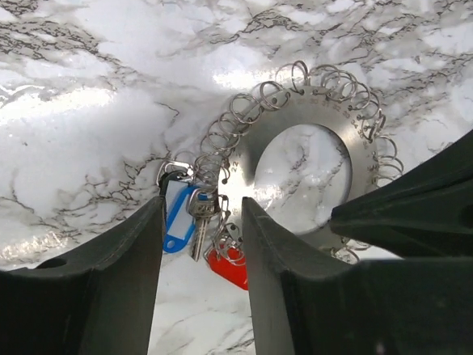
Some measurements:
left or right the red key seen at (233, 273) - Right.
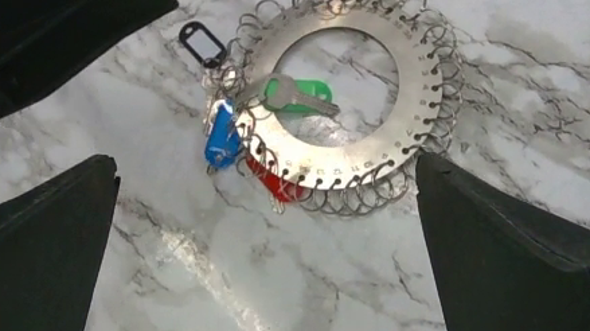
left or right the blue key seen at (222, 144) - Left.
